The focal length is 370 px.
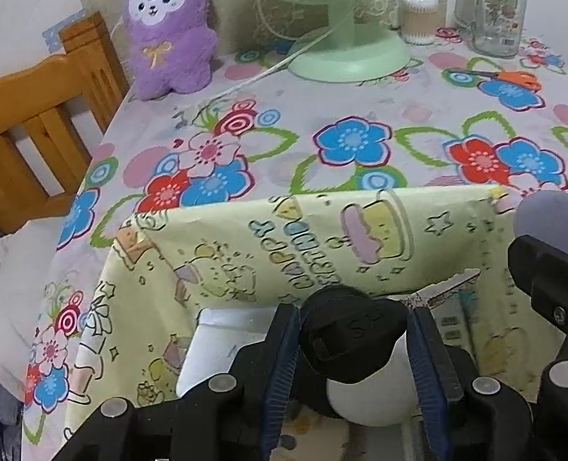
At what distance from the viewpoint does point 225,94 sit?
45.3 cm

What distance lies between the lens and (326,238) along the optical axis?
180 millimetres

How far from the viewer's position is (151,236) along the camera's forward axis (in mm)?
187

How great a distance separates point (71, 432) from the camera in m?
0.115

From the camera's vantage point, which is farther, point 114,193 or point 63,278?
point 114,193

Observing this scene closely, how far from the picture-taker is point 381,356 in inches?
4.56

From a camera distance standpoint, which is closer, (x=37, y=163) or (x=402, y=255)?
(x=402, y=255)

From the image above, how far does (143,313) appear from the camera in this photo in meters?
0.182

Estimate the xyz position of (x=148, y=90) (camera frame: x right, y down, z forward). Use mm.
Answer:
(-201, -195, 475)

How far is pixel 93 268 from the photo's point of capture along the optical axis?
30.2 centimetres

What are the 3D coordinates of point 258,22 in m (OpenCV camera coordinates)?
(-0.052, -0.326, 0.515)

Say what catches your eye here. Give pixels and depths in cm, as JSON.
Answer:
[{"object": "black key", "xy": [349, 334], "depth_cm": 11.9}, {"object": "yellow box", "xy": [286, 257], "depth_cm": 18.9}]

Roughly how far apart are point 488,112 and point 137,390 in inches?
15.98

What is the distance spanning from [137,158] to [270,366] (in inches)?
14.56

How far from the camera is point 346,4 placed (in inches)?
15.63

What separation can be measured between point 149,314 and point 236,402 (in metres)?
0.128

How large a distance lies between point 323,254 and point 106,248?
0.227m

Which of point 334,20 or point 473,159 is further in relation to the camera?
point 334,20
